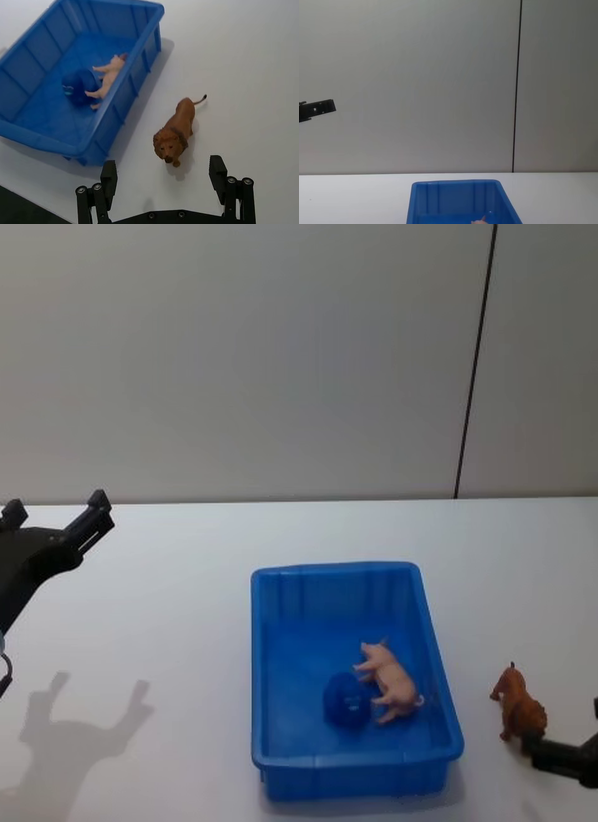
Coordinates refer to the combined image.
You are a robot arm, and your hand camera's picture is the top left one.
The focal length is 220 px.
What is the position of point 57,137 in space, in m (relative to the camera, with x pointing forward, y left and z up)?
(0.303, 0.123, -0.034)

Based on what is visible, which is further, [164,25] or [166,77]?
[164,25]

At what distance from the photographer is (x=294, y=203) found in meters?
0.227

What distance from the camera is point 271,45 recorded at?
1.109 feet

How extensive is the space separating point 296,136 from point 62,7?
385mm

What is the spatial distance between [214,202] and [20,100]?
29.4 cm

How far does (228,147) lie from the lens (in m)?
0.267

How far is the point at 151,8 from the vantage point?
1.031 ft

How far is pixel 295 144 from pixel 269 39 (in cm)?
17.9

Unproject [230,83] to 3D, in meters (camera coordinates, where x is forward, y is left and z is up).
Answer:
(0.314, -0.115, 0.041)

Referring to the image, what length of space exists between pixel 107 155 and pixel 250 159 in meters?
0.171

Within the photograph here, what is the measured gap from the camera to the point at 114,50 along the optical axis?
1.225 ft

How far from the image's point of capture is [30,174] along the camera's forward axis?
28.3 cm

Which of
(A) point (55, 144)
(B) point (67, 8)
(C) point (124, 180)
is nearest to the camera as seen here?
(A) point (55, 144)

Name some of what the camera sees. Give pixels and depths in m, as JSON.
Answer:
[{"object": "pig", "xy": [107, 73], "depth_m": 0.311}, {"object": "box", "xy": [112, 3], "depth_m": 0.333}, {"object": "lion", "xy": [175, 129], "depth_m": 0.221}]

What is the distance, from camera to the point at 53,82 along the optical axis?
35.4cm

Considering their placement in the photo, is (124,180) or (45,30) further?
(45,30)

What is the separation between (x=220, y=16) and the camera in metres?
0.388
